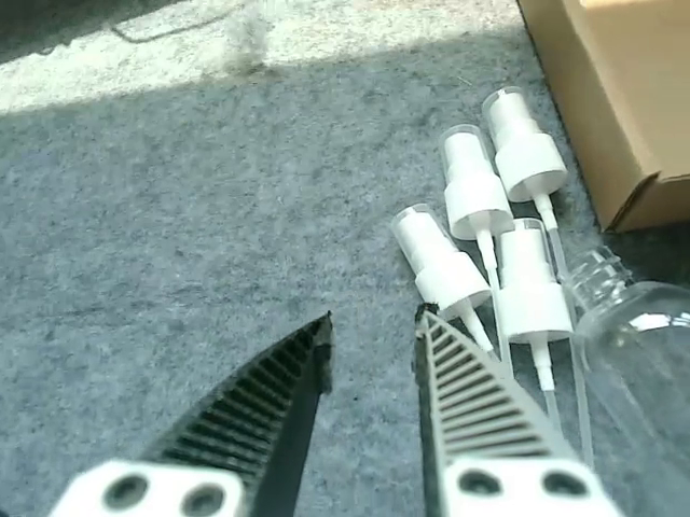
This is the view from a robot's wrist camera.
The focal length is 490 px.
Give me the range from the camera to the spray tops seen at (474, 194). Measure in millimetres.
174 mm.

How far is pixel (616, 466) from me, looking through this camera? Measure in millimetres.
157 mm.

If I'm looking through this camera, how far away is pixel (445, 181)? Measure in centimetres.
18.7 cm.

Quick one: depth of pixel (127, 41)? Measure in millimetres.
265 mm.

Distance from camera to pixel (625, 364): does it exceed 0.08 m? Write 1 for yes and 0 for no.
1

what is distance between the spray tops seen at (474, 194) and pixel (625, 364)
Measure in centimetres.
7.7 cm.

